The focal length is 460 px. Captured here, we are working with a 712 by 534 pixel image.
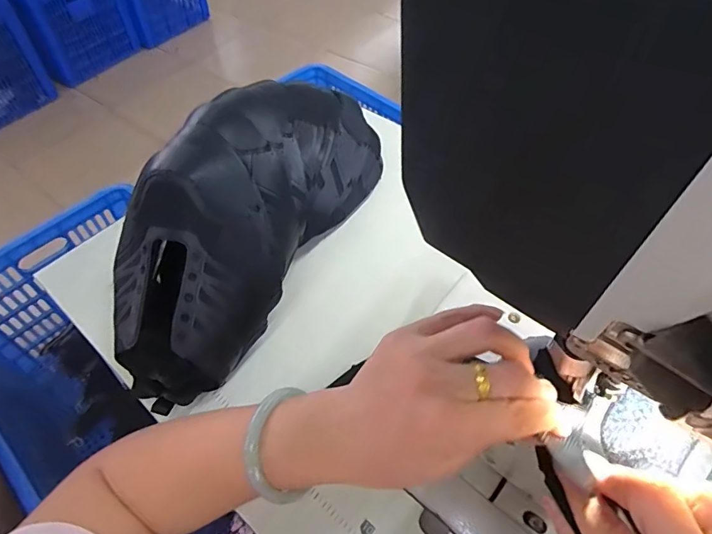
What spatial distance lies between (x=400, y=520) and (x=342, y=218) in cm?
34.1

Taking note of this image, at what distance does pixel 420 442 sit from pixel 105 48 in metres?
2.625

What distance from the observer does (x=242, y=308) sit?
44.0 centimetres

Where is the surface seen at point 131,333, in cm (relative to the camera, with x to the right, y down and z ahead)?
(-21.3, 6.3, 42.1)

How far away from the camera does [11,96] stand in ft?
6.312

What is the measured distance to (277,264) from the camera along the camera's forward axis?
448mm

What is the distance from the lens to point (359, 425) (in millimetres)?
243

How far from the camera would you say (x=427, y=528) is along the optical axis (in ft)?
1.288

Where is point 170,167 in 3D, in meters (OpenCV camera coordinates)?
(-0.167, -0.089, 0.401)

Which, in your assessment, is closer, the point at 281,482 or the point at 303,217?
the point at 281,482

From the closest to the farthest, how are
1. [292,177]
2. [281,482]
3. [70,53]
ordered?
[281,482] → [292,177] → [70,53]

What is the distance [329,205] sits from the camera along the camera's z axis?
530mm

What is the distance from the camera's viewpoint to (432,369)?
22.9 centimetres

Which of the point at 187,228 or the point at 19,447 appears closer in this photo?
the point at 187,228

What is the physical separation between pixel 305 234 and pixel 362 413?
0.966 ft

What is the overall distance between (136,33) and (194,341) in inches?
96.44

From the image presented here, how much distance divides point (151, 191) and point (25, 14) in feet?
6.995

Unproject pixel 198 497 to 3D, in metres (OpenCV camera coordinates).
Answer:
(-0.104, 0.151, 0.294)

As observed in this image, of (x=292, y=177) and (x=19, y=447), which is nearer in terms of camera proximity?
(x=292, y=177)

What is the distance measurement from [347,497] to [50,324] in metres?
0.843

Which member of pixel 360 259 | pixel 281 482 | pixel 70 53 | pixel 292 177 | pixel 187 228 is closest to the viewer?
pixel 281 482

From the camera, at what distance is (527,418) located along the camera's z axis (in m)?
0.228

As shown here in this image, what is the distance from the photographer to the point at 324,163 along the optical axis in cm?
51.9
